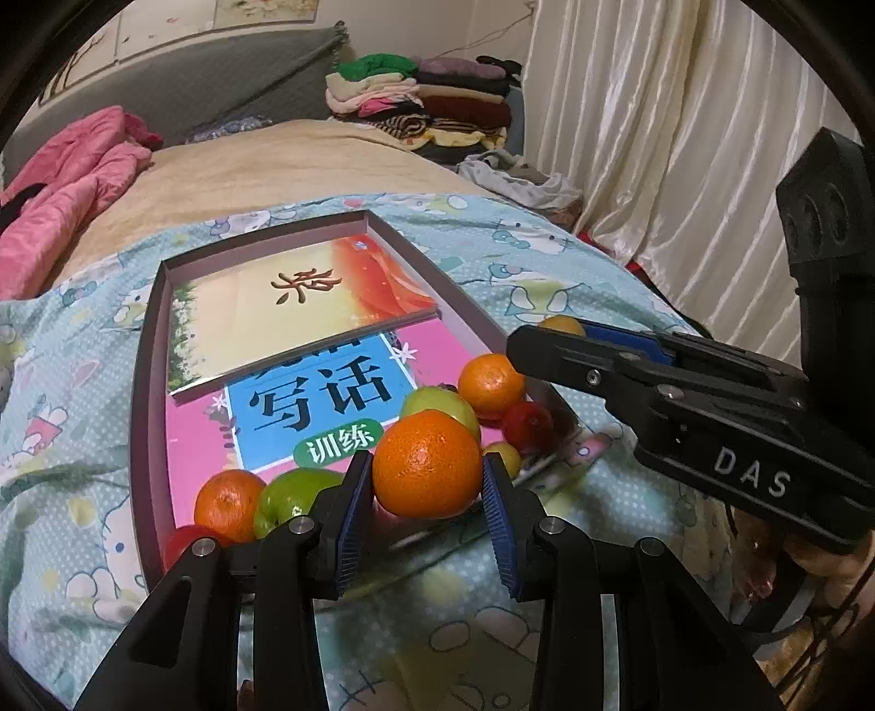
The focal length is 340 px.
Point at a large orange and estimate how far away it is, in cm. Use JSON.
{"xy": [426, 470], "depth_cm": 10.2}
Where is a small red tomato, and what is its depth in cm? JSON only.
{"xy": [526, 425], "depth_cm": 16.3}
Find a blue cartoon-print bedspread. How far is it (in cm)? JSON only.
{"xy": [436, 635], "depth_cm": 11.9}
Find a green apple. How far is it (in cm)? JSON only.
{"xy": [290, 497], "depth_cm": 10.5}
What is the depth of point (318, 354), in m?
0.21
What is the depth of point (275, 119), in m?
1.25
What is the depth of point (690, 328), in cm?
29.9
